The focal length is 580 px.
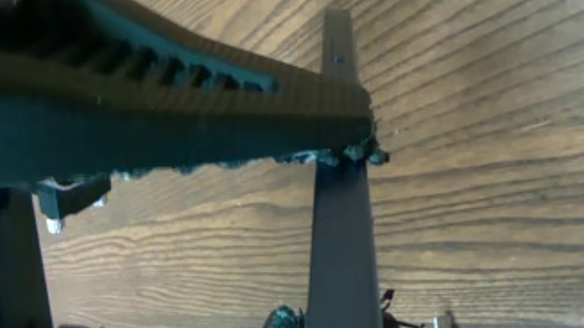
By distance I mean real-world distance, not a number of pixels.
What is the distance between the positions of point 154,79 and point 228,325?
0.32 metres

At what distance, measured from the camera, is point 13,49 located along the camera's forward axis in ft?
0.31

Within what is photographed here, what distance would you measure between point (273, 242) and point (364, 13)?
14.2 cm

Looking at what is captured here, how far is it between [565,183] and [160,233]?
32.0 centimetres

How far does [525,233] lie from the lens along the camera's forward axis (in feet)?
0.71

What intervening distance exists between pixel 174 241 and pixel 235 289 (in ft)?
0.27

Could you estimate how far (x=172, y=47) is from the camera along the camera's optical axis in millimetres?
98

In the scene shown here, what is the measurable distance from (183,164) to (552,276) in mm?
175

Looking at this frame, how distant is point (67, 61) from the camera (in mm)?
93

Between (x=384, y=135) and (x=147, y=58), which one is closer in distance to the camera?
(x=147, y=58)

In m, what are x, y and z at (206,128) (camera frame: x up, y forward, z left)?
(0.005, 0.078, 0.011)

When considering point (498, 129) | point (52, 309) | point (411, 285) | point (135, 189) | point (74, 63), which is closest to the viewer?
point (74, 63)

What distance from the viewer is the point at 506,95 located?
0.22 m

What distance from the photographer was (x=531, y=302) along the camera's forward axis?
0.710 feet

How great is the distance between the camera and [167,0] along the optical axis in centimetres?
42.2

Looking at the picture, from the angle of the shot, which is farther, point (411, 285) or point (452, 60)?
point (411, 285)

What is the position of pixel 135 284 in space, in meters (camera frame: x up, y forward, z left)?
(-0.096, 0.490, 0.124)

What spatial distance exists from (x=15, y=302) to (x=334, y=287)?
93 mm

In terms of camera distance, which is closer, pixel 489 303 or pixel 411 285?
pixel 489 303

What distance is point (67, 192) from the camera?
0.18m

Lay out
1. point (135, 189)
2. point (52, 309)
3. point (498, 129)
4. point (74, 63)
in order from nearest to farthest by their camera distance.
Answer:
1. point (74, 63)
2. point (498, 129)
3. point (135, 189)
4. point (52, 309)

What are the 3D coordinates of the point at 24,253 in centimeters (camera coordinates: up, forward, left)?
(-2.0, 14.1, 6.1)

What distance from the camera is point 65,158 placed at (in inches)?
2.92
